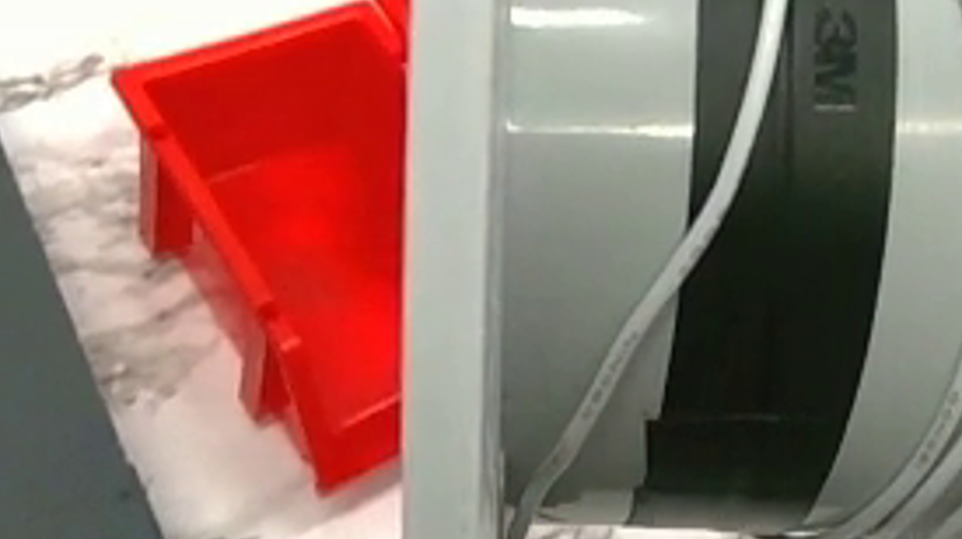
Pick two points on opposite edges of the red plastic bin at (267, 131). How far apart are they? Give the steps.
Actual size ≈ 19.1 cm
Edge pixels: (260, 31), (343, 482)
Size in pixels = sqrt((343 - 260)^2 + (482 - 31)^2) = 459 px
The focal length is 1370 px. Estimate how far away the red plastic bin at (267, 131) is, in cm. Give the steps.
Distance = focal length * actual size / size in pixels = 1370 * 19.1 / 459 = 57.0 cm
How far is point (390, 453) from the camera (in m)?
0.545
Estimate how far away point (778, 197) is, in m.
0.118
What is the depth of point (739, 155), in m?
0.116
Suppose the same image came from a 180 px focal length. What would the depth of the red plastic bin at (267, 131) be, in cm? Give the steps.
Distance = focal length * actual size / size in pixels = 180 * 19.1 / 459 = 7.5 cm
